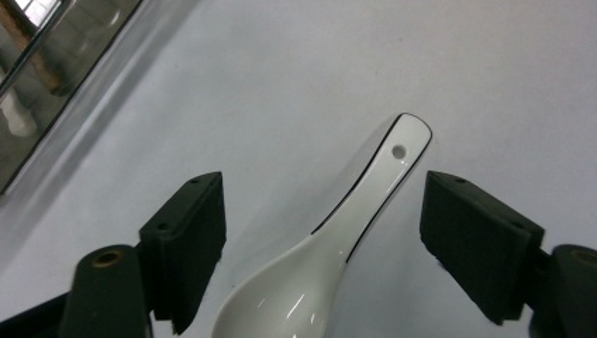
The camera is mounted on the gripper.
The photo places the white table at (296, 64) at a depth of 0.142 m.
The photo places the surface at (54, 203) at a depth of 0.149 m.
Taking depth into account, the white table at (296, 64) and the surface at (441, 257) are 0.101 m apart.
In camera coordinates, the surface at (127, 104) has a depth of 0.148 m.
